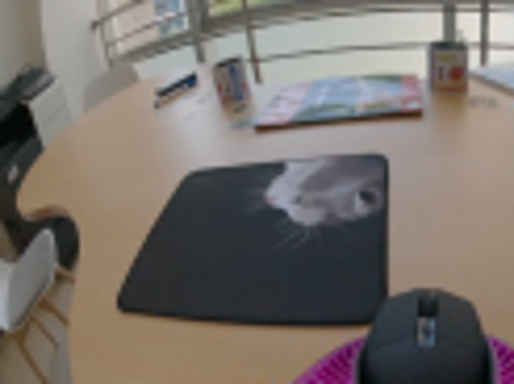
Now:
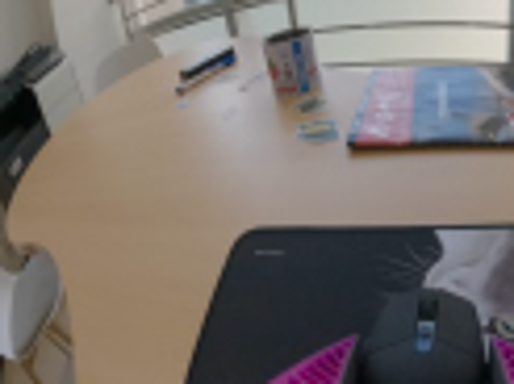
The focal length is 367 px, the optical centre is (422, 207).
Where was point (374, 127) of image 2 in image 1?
[271, 115]
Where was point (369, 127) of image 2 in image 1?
[269, 115]
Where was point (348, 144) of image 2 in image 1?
[255, 126]
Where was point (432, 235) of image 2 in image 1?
[283, 164]
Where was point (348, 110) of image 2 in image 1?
[261, 108]
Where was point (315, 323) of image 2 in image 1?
[214, 204]
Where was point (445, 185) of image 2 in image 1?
[301, 142]
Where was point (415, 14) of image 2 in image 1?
[358, 39]
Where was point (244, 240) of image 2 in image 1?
[188, 176]
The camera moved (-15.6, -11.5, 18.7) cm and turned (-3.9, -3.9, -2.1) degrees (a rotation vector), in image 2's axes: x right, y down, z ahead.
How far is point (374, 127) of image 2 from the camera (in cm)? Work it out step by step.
In image 1: (271, 115)
Lens distortion: too large to triangulate
Depth by eye ≈ 38.8 cm
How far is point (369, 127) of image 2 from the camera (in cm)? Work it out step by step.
In image 1: (269, 115)
Lens distortion: too large to triangulate
Depth by eye ≈ 38.8 cm
